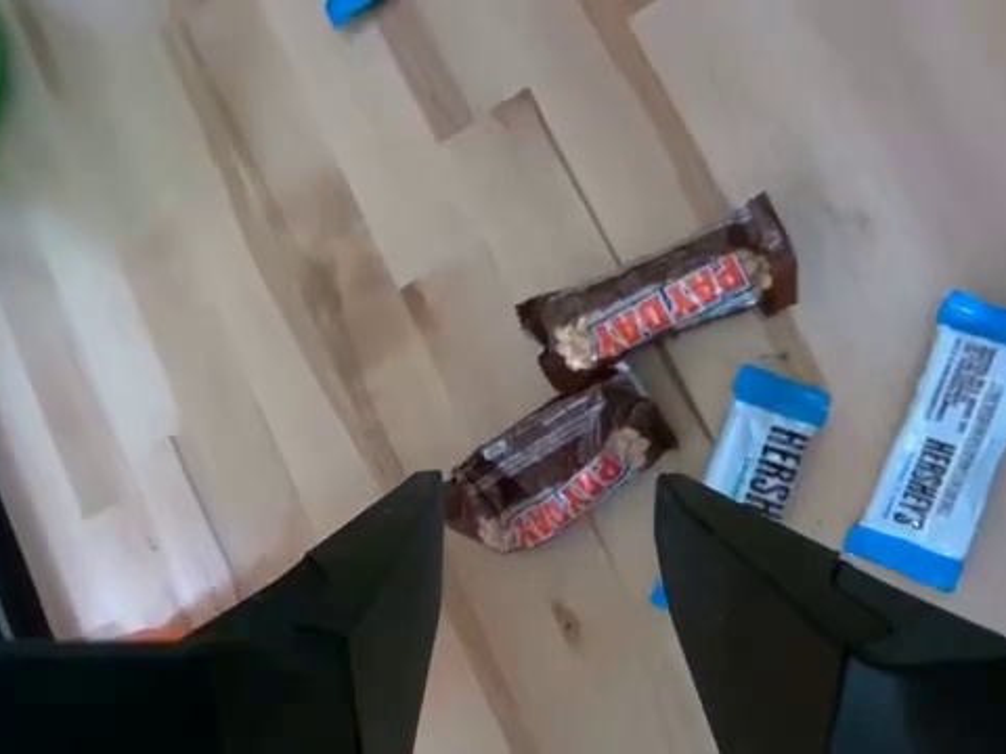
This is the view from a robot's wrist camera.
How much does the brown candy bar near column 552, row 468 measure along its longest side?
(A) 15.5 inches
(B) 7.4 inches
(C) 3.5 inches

(C) 3.5 inches

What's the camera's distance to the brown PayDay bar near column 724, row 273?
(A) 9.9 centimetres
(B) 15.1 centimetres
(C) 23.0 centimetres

(C) 23.0 centimetres

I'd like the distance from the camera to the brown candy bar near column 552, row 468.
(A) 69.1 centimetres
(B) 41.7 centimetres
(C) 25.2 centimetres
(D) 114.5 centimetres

(C) 25.2 centimetres

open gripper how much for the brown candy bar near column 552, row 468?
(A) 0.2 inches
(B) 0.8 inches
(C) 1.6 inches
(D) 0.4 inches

(C) 1.6 inches

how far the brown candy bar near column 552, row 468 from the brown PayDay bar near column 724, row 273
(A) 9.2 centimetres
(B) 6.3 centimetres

(A) 9.2 centimetres

